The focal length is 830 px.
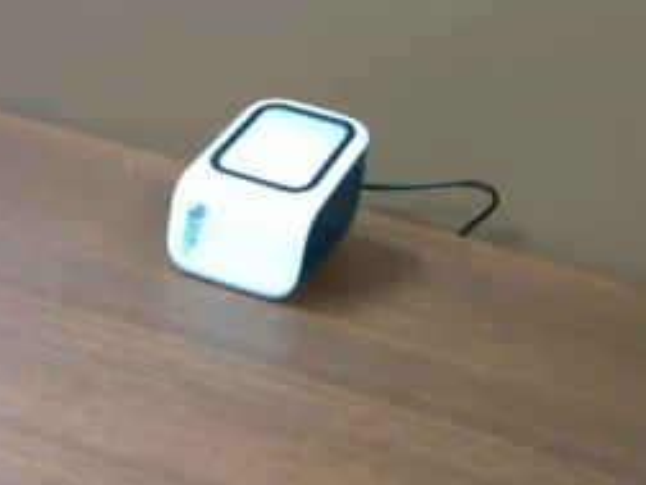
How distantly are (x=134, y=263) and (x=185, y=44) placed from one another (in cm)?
22.5

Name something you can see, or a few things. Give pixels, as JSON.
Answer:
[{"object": "thin cable", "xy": [439, 186]}]

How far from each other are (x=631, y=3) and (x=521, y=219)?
0.183 meters

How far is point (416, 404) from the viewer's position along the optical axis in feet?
1.460

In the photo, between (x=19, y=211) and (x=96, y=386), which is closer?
(x=96, y=386)

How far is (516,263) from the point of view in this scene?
0.613 meters

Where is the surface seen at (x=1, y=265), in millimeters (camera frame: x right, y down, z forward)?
(-183, 14, 538)

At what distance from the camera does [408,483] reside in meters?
0.388

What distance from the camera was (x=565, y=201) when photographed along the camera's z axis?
61.9cm

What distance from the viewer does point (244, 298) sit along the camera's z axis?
1.735 ft

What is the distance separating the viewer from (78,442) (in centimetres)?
40.0

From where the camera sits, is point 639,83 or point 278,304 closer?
point 278,304

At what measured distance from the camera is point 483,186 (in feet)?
2.103

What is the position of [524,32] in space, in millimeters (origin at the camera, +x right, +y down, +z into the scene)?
(146, -153, 588)

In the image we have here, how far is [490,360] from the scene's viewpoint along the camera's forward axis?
0.488 metres

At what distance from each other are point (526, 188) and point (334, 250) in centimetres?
15.7

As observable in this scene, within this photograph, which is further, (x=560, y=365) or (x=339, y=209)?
(x=339, y=209)

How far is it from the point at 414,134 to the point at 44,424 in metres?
0.352
